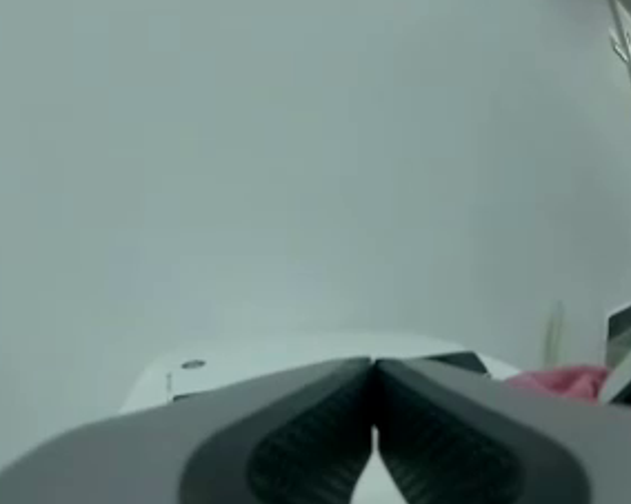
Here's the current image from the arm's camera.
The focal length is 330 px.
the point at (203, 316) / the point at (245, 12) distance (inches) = 18.0
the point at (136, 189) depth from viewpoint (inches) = 15.9
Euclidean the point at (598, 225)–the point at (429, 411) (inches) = 50.3
